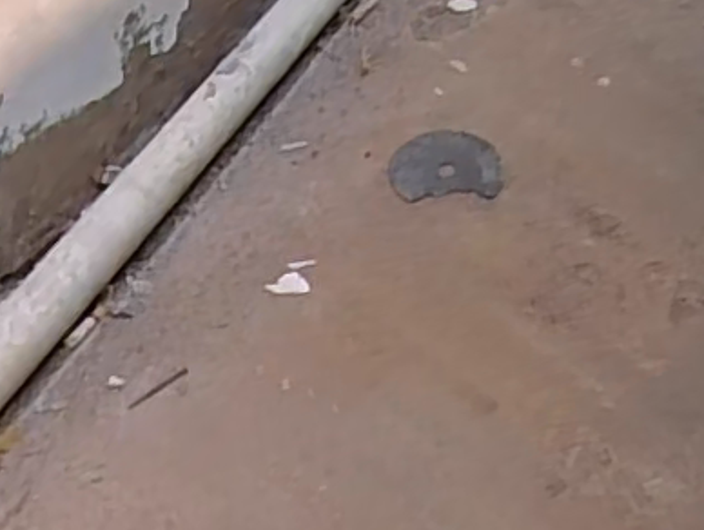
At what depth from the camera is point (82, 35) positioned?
80.1 cm

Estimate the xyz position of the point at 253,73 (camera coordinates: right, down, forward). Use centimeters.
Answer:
(-8.6, -16.7, 91.8)

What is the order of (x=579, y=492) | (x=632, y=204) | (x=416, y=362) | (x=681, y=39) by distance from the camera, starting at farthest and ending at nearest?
1. (x=681, y=39)
2. (x=632, y=204)
3. (x=416, y=362)
4. (x=579, y=492)

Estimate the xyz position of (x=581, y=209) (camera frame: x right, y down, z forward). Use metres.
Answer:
(0.187, -0.045, 0.859)

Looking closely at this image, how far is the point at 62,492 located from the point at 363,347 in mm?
235

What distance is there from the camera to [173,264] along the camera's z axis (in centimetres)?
84.0

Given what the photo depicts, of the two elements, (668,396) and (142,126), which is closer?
(668,396)

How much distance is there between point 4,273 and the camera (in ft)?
2.636

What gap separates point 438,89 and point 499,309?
253 millimetres

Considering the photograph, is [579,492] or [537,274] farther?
[537,274]

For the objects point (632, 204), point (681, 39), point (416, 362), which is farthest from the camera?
point (681, 39)

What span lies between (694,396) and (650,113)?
1.013 ft

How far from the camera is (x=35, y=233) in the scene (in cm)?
82.2

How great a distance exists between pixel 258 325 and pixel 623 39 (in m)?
0.462

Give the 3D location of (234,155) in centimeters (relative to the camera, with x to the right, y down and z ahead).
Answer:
(-10.3, -9.6, 92.2)

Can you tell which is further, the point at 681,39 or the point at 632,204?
the point at 681,39

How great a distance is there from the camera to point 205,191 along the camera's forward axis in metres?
0.890

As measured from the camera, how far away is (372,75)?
976mm

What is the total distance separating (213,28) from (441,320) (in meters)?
0.355

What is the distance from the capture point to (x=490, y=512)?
683mm

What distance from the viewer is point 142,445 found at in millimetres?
739

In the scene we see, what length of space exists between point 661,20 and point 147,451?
0.630m

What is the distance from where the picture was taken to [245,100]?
0.911 metres
